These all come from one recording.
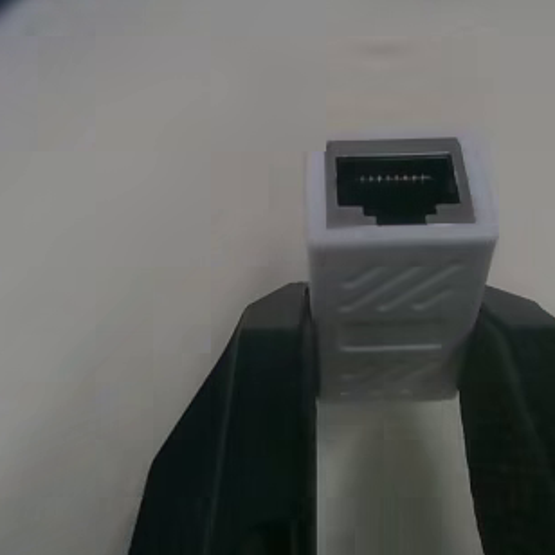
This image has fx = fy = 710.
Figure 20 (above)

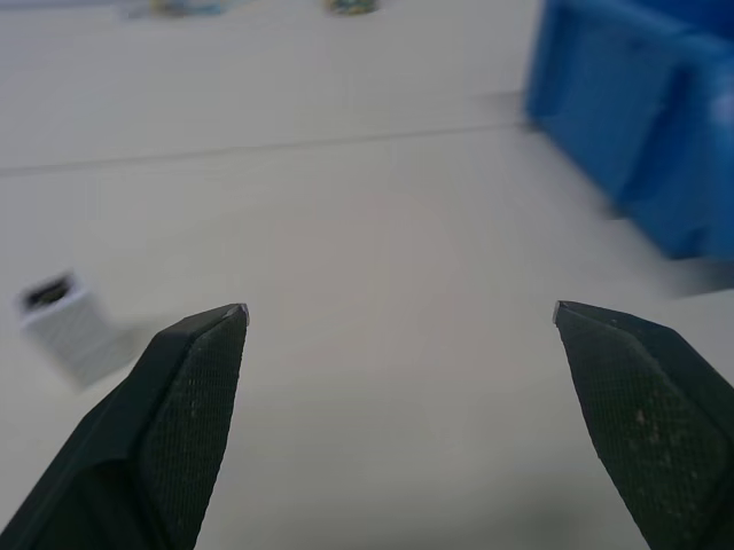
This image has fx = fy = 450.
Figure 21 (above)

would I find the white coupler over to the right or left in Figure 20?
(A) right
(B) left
(A)

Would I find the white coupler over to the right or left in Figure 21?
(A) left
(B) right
(A)

